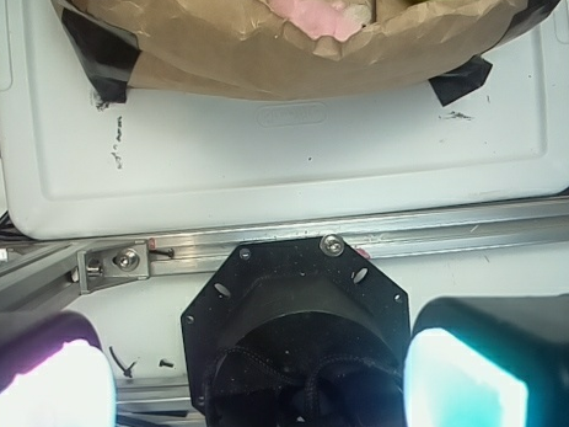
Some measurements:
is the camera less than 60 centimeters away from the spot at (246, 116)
Yes
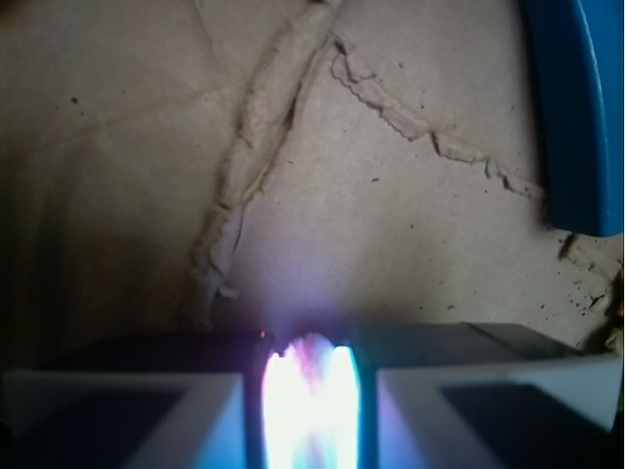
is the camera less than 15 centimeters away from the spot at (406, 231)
Yes
